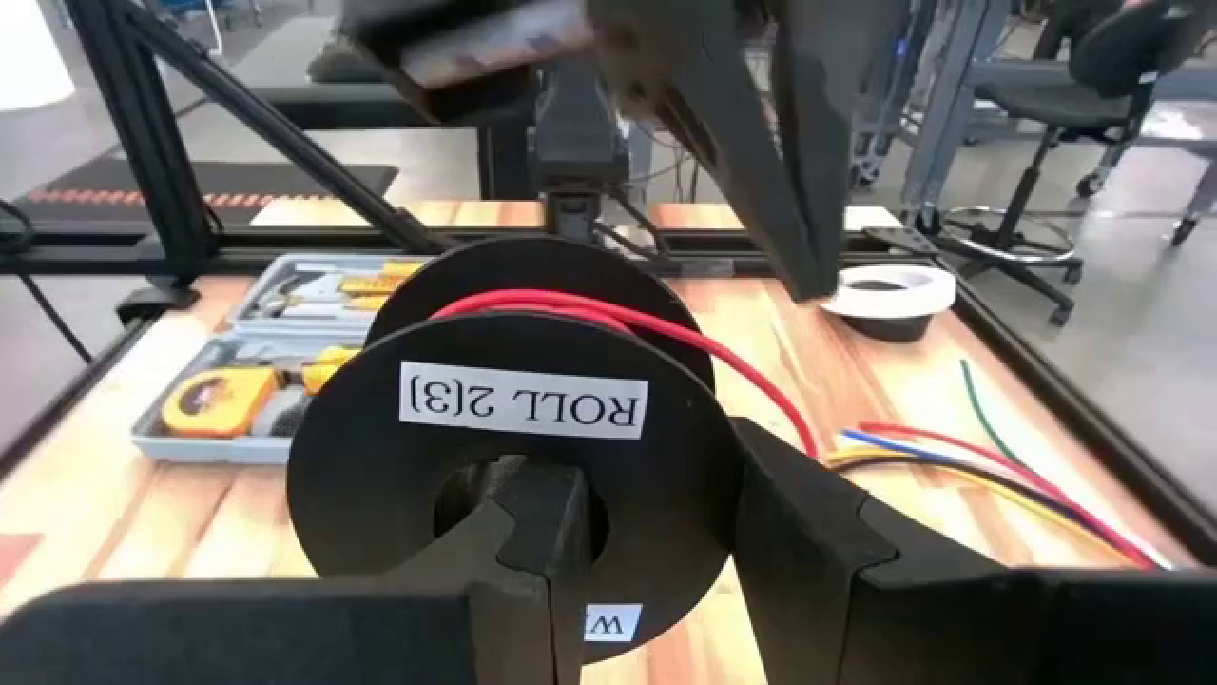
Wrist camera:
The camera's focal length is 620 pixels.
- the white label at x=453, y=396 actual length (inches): 1.3
